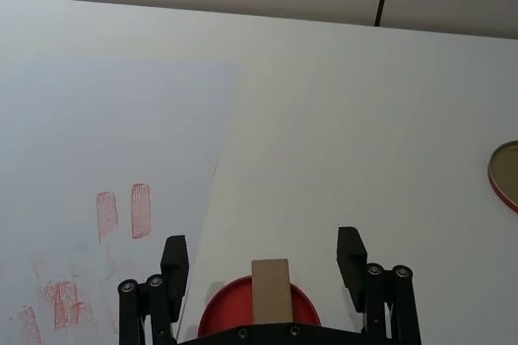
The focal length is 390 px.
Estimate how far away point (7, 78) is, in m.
0.365
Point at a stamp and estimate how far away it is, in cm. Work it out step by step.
Location: (272, 290)
Edges: (252, 292), (289, 290)
Apparent size = √((289 - 252)² + (292 - 290)²) = 37 px
Physical size ≈ 2.0 cm
Depth = focal length · physical size / apparent size = 390 · 2.0 / 37 = 21.1 cm
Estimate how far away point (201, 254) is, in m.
0.274
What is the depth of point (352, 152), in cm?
31.4
